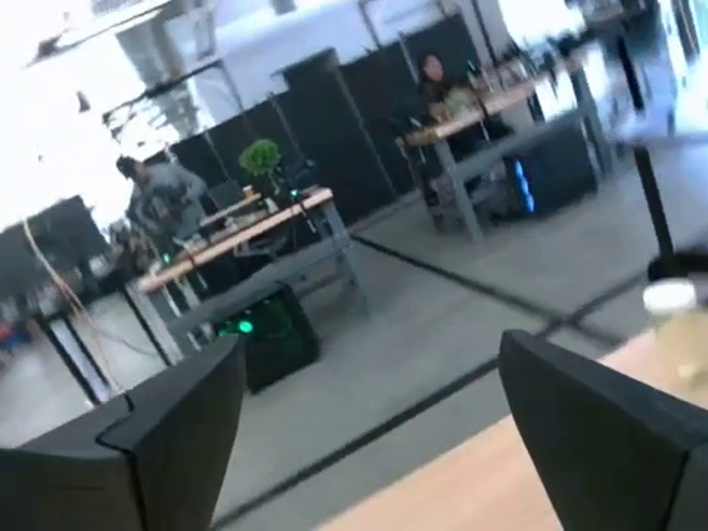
the white cap at pixel (670, 297) left/right of gripper = right
fingertips to the white cap at pixel (670, 297) along approach axis = 17.2 centimeters
